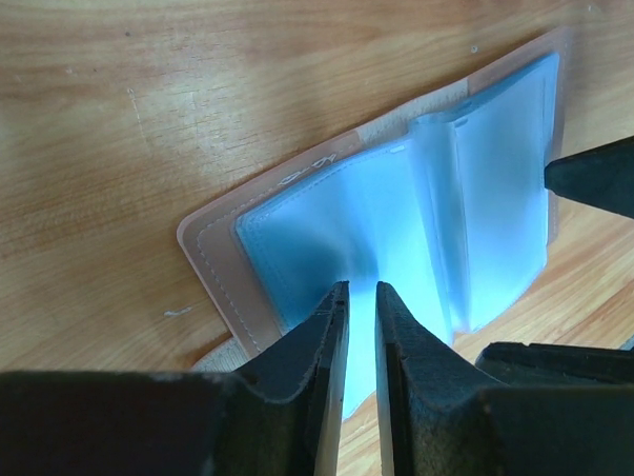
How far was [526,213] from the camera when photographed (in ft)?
0.61

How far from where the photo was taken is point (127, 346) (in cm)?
12.5

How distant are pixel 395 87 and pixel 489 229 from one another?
6.9 cm

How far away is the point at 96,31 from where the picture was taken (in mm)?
96

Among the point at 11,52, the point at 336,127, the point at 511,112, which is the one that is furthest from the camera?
the point at 511,112

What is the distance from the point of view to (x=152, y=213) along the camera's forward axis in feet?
0.38

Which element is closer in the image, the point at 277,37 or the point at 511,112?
the point at 277,37

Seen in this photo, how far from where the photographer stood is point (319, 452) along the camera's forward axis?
0.06 meters

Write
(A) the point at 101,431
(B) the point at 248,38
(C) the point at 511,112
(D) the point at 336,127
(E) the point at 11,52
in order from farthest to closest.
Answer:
(C) the point at 511,112 > (D) the point at 336,127 > (B) the point at 248,38 > (E) the point at 11,52 > (A) the point at 101,431

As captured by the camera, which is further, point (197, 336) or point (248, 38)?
point (197, 336)

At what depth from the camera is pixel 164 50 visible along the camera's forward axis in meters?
0.10

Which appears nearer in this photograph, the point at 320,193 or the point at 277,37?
the point at 277,37

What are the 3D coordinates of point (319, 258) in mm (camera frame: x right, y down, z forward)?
(1, 6, 142)

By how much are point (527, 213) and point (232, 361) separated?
0.433 ft

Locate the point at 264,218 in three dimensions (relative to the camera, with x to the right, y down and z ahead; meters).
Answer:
(-0.014, -0.005, 0.129)

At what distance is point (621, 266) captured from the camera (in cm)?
28.7

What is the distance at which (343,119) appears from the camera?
0.438 feet

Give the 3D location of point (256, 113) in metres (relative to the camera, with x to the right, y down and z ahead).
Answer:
(-0.015, -0.032, 0.120)

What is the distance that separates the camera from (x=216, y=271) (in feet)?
0.42

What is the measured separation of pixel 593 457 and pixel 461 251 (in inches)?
5.64

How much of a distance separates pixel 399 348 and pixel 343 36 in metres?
0.09

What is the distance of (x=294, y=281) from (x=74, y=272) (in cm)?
5.8

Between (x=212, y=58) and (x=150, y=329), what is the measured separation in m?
0.07
